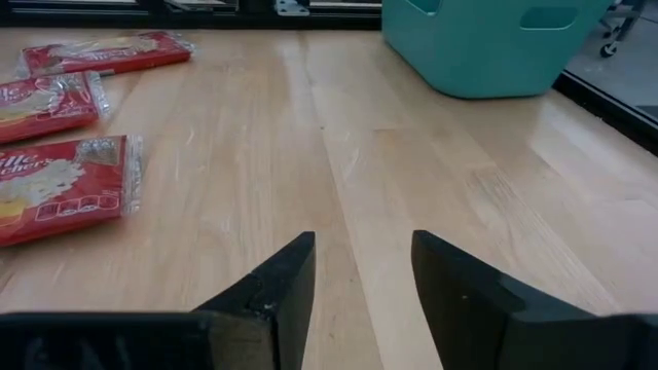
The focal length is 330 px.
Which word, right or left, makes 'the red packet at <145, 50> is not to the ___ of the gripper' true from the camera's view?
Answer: Right.
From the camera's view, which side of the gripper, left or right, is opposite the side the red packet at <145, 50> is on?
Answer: Right.
